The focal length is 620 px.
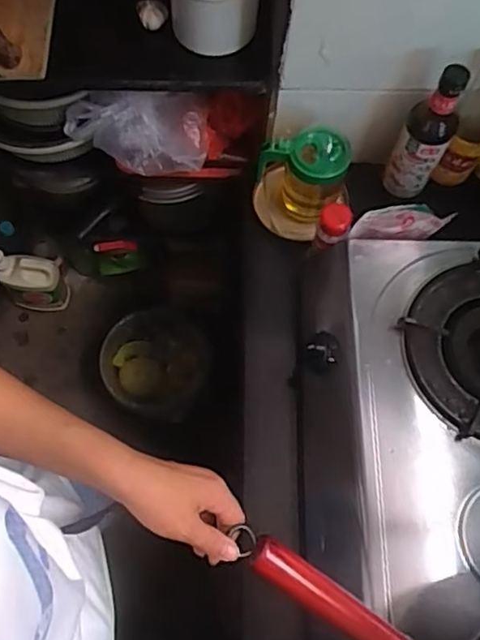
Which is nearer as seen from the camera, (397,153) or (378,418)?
(378,418)

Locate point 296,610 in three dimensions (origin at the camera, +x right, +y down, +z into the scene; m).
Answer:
(0.106, 0.560, 1.242)

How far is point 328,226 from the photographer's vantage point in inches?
32.20

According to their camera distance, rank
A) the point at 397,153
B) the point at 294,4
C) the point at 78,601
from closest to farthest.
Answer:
the point at 78,601
the point at 294,4
the point at 397,153

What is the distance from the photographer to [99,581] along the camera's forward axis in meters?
0.553

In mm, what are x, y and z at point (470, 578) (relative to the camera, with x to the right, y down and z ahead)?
(244, 274, 693)

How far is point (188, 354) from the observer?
4.773 feet

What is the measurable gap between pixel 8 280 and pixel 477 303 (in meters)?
1.078

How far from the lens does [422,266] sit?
807 mm

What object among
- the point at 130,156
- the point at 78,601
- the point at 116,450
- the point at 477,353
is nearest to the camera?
the point at 78,601

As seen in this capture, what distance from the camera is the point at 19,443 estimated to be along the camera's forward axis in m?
0.486

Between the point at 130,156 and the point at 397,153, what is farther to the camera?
the point at 130,156

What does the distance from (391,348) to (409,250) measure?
13.8 cm

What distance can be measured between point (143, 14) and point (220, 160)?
27.1 centimetres

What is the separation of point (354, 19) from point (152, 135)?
1.206 feet

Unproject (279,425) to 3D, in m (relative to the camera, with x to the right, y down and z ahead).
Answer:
(0.057, 0.155, 0.931)

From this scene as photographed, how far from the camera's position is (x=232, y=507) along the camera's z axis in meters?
0.536

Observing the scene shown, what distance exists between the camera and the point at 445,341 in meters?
0.813

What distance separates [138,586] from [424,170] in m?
1.011

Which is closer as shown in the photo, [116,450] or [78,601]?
[78,601]

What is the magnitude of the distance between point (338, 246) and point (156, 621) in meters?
0.888

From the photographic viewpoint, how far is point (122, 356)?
1.476 meters

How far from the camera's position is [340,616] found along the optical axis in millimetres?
532
